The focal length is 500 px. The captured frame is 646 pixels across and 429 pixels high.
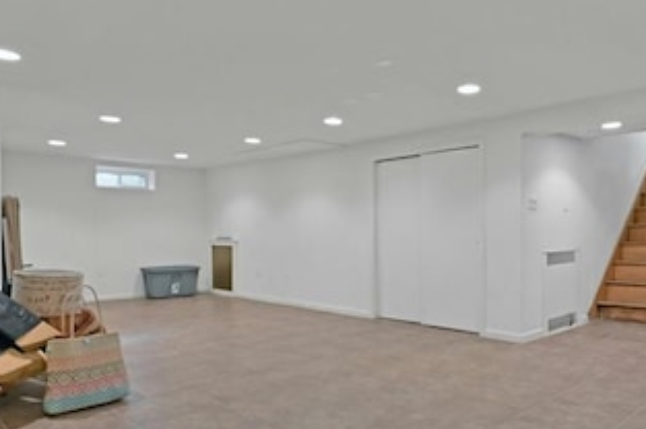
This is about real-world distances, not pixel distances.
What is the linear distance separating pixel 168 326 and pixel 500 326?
4.20m

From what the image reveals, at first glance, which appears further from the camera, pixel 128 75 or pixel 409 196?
pixel 409 196

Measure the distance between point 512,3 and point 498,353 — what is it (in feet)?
10.4

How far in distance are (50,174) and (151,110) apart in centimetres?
454

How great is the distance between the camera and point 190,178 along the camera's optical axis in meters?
10.6

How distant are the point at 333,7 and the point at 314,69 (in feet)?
3.73

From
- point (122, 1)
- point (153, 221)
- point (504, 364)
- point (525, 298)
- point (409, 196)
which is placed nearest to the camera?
point (122, 1)

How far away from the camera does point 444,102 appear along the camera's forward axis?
472cm

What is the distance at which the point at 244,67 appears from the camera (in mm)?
4039

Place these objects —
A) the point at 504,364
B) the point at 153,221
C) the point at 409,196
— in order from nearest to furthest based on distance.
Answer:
the point at 504,364, the point at 409,196, the point at 153,221

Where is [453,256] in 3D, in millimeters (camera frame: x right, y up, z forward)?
(1624, -521, 5759)

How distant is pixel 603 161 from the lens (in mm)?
5986

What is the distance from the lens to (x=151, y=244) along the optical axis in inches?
395

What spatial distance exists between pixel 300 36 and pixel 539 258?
3.47m

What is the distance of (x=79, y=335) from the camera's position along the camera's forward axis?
4.33 m

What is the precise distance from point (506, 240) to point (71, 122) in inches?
201

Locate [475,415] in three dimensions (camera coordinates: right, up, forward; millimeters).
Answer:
(992, -1284, 2960)

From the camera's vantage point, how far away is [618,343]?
4.58m

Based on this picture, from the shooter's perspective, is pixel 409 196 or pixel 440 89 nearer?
pixel 440 89

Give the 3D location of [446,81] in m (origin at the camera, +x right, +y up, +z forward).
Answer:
(1.08, 1.11, 4.06)

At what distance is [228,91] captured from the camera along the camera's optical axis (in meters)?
4.75

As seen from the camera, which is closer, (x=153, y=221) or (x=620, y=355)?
(x=620, y=355)

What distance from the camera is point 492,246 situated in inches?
206
